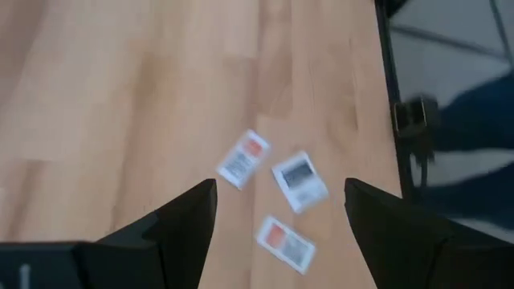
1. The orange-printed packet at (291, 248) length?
about 6.5 centimetres
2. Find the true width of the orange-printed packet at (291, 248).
about 3.2 centimetres
